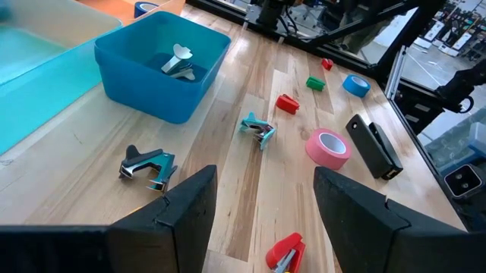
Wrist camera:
**Going 9.3 centimeters along the direction the fingers point: short of the pink tape still? Answer yes or no.**
yes

**Measure the sideways offset of the pink tape from the jaws. Use cm. Roughly is fine.**
11 centimeters to the right

